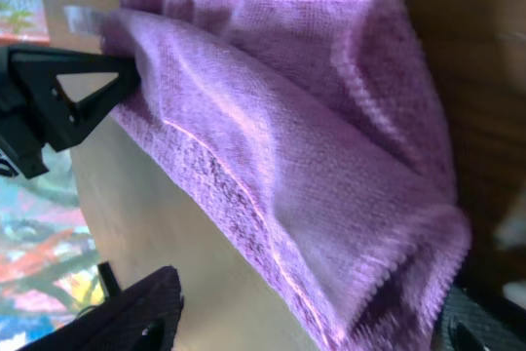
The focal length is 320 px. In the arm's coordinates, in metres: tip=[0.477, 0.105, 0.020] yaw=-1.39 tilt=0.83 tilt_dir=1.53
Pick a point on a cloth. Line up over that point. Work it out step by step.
Cloth: pixel (282, 115)
Going straight down, the gripper lands at: (305, 288)
Error right in the image ≈ -0.018 m
Error up in the image ≈ 0.050 m
Image right, in the arm's axes = (cos(yaw), sin(yaw)) = (cos(-1.39), sin(-1.39)) = (0.180, -0.984)
Image up, in the arm's axes = (-sin(yaw), cos(yaw)) = (0.984, 0.180)
Move = error right · image right + error up · image up = -0.018 · (0.180, -0.984) + 0.050 · (0.984, 0.180) = (0.046, 0.027) m
Target = tip + move = (0.477, 0.105) + (0.046, 0.027) = (0.523, 0.132) m
Length of the move = √(0.046² + 0.027²) = 0.053 m
Lined up before the move (within 0.02 m)? 0.053 ≥ 0.02, so no
